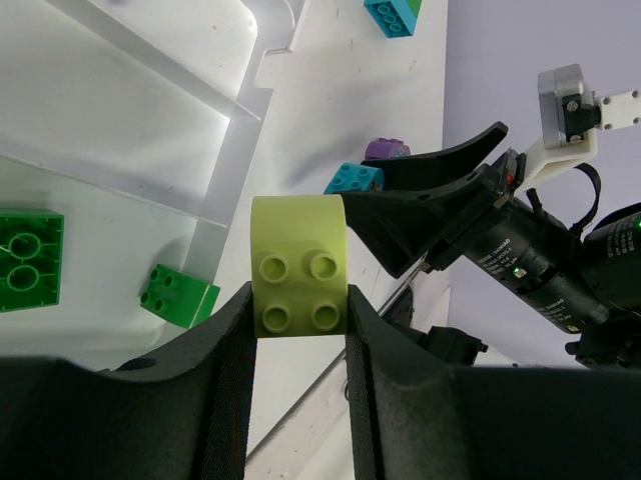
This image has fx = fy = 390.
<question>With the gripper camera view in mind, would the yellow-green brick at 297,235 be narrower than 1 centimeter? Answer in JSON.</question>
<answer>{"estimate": false}</answer>
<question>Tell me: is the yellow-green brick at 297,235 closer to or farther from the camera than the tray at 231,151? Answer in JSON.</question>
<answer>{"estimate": "closer"}</answer>
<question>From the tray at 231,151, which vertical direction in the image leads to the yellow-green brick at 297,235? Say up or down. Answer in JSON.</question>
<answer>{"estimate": "down"}</answer>
